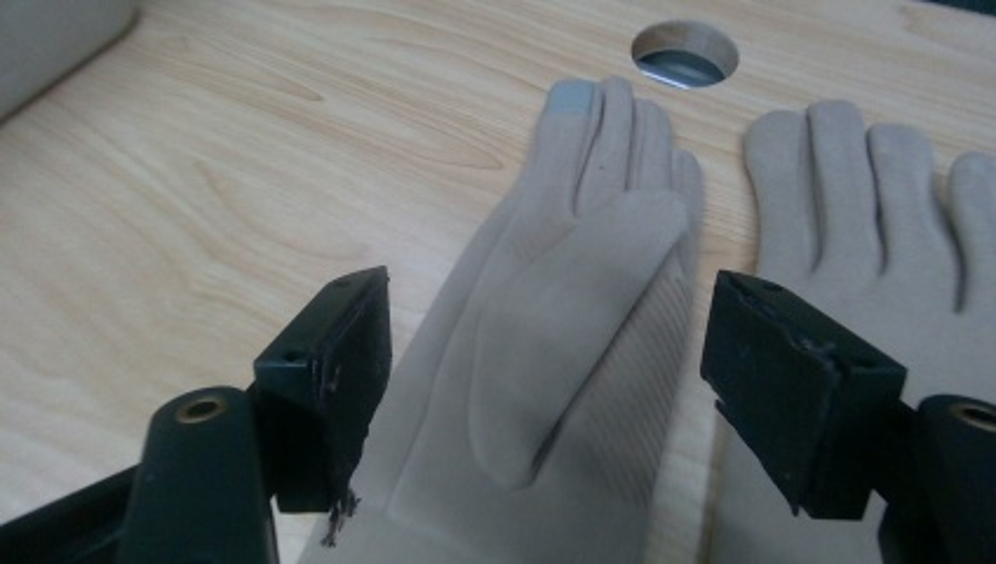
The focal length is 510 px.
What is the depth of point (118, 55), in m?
0.267
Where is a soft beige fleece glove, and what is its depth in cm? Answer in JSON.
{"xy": [506, 473], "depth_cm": 14.1}
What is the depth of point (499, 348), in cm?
16.2
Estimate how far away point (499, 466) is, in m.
0.143
